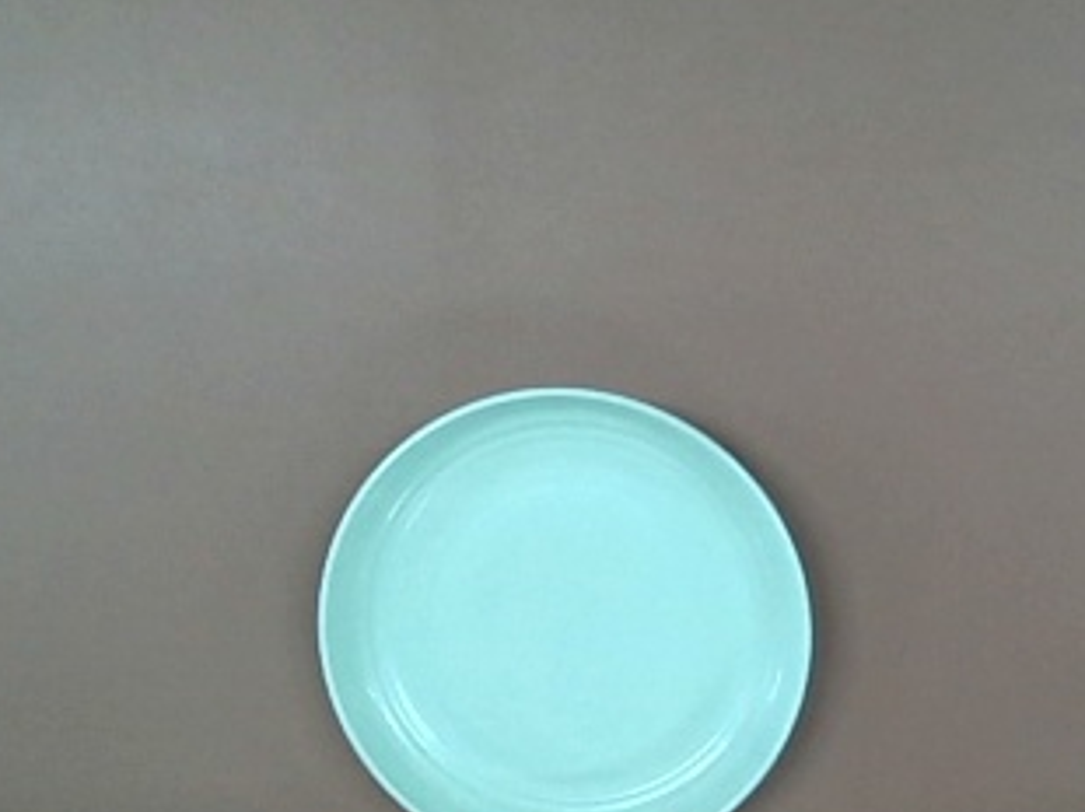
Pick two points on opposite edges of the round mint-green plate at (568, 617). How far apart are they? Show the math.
Actual span ≈ 19.8 cm
Opposite edges: (320, 630), (810, 630)
Span in pixels = 810 - 320 = 490 px
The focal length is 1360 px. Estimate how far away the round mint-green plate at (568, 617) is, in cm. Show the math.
Depth = focal length · actual span / span in pixels = 1360 · 19.8 / 490 = 55.0 cm
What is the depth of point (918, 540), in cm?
55.6
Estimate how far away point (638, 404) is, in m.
0.527
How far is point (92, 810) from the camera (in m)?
0.591
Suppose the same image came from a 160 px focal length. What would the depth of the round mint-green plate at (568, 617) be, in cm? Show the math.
Depth = focal length · actual span / span in pixels = 160 · 19.8 / 490 = 6.5 cm
